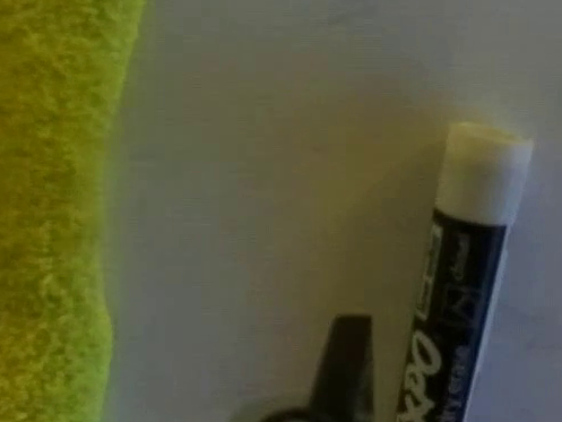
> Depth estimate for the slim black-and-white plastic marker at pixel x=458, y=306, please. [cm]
roughly 17.2 cm
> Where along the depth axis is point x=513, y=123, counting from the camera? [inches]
roughly 6.9 in
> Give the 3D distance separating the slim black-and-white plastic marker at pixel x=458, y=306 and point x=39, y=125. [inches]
roughly 3.6 in
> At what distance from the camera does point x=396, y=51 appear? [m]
roughly 0.173 m
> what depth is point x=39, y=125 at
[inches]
roughly 6.8 in
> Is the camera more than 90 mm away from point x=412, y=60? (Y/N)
Y
